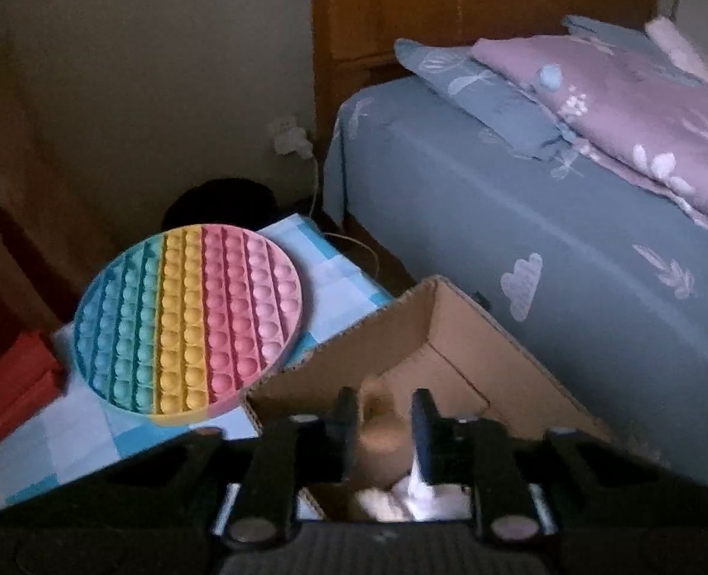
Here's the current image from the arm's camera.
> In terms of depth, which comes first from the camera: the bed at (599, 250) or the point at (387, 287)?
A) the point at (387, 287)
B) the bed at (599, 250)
B
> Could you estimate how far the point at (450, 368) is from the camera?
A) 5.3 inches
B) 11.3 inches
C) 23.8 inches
B
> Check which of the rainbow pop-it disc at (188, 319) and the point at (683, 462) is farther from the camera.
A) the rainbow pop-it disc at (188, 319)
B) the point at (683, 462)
B
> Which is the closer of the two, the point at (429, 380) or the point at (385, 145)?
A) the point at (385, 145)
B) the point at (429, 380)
B
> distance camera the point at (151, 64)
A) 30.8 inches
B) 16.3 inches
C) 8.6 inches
A
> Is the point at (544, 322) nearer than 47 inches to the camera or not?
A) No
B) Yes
B
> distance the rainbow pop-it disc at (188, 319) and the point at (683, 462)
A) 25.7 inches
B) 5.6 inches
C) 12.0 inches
A
